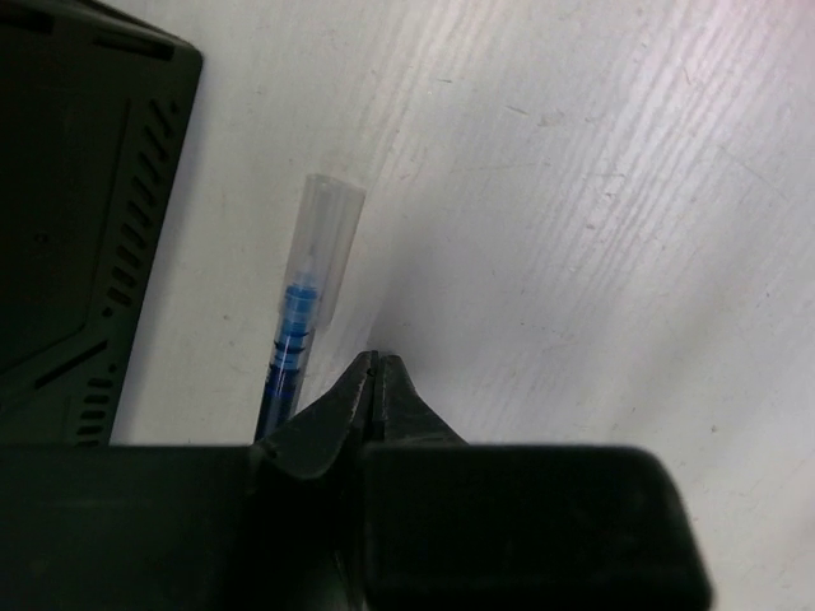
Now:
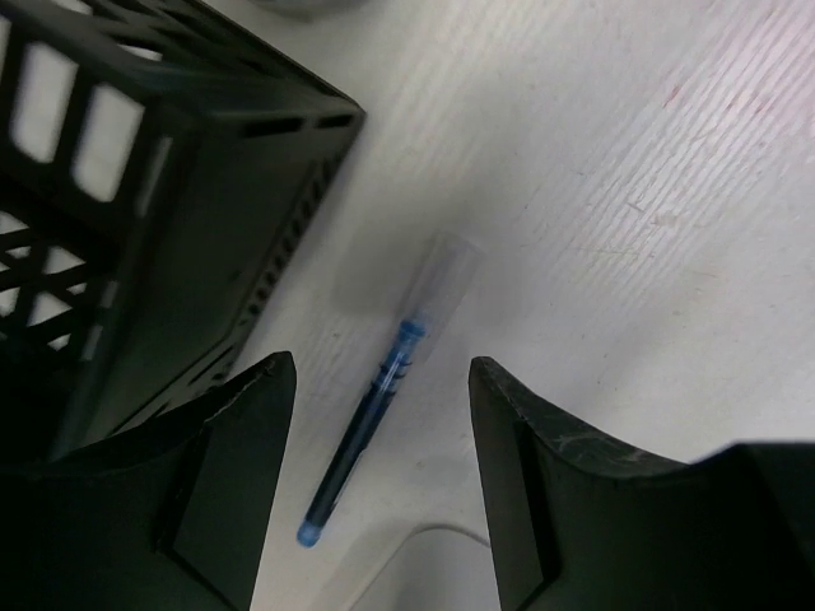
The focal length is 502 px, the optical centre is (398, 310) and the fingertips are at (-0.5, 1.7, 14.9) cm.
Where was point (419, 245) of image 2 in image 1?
[292, 195]
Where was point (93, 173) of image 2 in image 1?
out of view
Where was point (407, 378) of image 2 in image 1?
[311, 353]
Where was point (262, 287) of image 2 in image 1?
[119, 266]
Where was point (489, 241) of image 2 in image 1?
[367, 177]
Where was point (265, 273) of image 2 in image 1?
[114, 246]
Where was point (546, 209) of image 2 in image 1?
[421, 129]
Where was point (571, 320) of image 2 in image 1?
[476, 255]
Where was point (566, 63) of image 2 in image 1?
out of view
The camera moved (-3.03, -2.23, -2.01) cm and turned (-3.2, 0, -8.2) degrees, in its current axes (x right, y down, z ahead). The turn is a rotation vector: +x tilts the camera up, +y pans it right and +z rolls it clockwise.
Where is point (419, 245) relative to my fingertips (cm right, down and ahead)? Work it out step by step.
In image 1: (292, 195)
Lens distortion: small
With the camera's turn undone = (292, 195) rotated by (3.2, 0, 8.2) degrees = (310, 151)
Disparity in x = 310 - 419 = -109 px
Pixels from centre = 310 - 398 = -88 px
Depth = (focal length · move right - pixels from centre · move ahead) / disparity = (502 · (-3.03) - (-88) · (-2.01)) / (-109) = (-1521.06 - 176.88) / (-109) = -1697.94 / (-109) = 15.6 cm
Right of the camera = (x - centre x) · depth / focal length = (419 - 398) · 15.6 / 502 = 0.7 cm
Down from the camera = (y - centre y) · depth / focal length = (245 - 310) · 15.6 / 502 = -2.0 cm
Offset = (right, down, depth) - fingertips = (0.7, -2.0, 15.6) - (-0.5, 1.7, 14.9) = (1.2, -3.7, 0.7) cm
Between the fingers? no
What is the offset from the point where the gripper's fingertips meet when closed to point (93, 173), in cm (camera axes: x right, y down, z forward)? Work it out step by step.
In image 1: out of view, so can't triangulate
Estimated depth ≈ 16.6 cm
Right of the camera = (x - centre x) · depth / focal length = (93 - 398) · 16.6 / 502 = -10.1 cm
Down from the camera = (y - centre y) · depth / focal length = (173 - 310) · 16.6 / 502 = -4.5 cm
Offset = (right, down, depth) - fingertips = (-10.1, -4.5, 16.6) - (-0.5, 1.7, 14.9) = (-9.6, -6.2, 1.7) cm
Between the fingers? no
